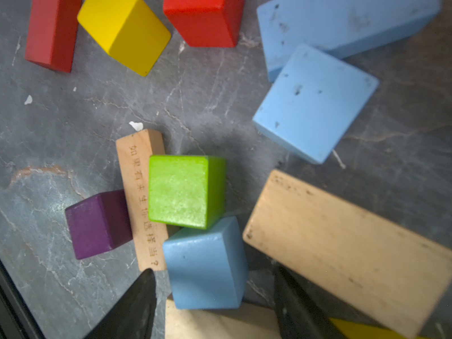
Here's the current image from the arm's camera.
If a horizontal line sweeps up the photo from its bottom edge, which would it touch first, the light-blue block located at (344, 27) or the small cube located at (98, 218)? the small cube
If motion from the small cube located at (98, 218)'s position to the light-blue block located at (344, 27)'s position continued one more equal step, would it end up to the right or left of the light-blue block located at (344, 27)? right
Which image half, right or left, should the arm drop a lid in so it shares a side with the light-blue block located at (344, 27)? right
